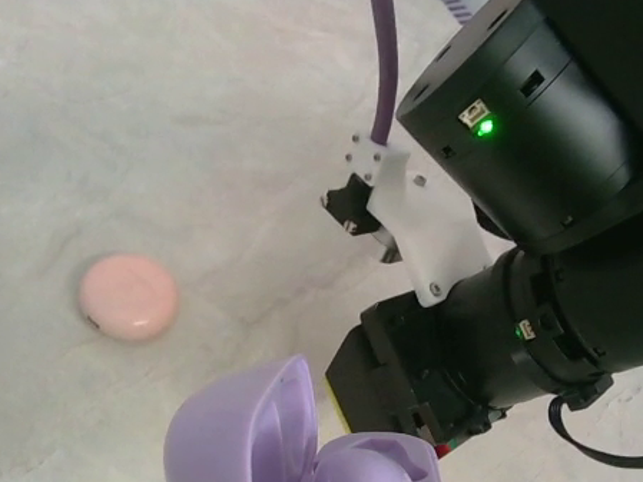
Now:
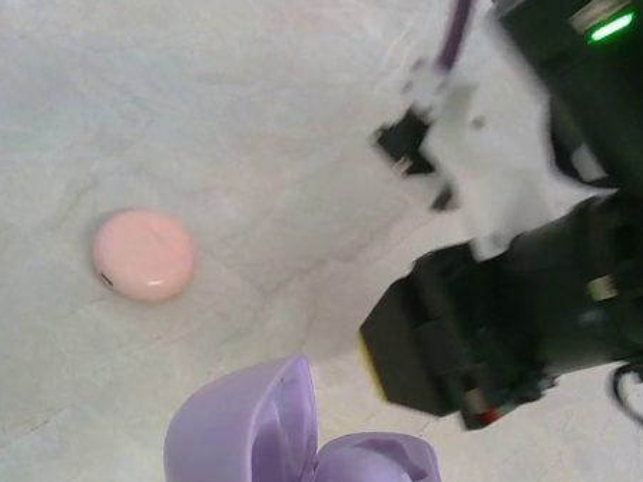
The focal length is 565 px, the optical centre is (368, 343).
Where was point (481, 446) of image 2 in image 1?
[464, 460]
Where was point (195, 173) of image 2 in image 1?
[175, 214]
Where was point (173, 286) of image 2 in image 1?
[157, 325]
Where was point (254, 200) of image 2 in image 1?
[233, 236]
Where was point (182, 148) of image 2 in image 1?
[162, 190]
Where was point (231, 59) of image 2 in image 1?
[206, 100]
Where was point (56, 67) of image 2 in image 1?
[38, 121]
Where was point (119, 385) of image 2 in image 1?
[109, 423]
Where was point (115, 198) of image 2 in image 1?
[98, 243]
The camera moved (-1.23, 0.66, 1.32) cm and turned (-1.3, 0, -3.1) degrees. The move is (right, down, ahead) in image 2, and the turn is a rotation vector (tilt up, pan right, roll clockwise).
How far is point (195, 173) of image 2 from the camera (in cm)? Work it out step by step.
Match in image 1: (175, 214)
Lens distortion: small
Without the rotation = (175, 214) rotated by (1.3, 0, 3.1) degrees = (182, 190)
Disparity in y = 190 − 173 = 17 px
Pixels from centre = 190 − 343 = -153 px
Depth = (focal length × move down − pixels from centre × move ahead) / disparity = (565 × 0.66 − (-153) × 1.32) / 17 = (372.9 − (-201.96)) / 17 = 574.86 / 17 = 33.8 cm
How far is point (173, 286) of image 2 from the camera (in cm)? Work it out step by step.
Match in image 1: (157, 325)
Lens distortion: small
Without the rotation = (157, 325) rotated by (1.3, 0, 3.1) degrees = (158, 301)
Disparity in x = 158 − 173 = -15 px
Pixels from centre = 158 − 368 = -210 px
Depth = (focal length × move right − pixels from centre × move ahead) / disparity = (565 × (-1.23) − (-210) × 1.32) / (-15) = (-694.95 − (-277.2)) / (-15) = -417.75 / (-15) = 27.9 cm
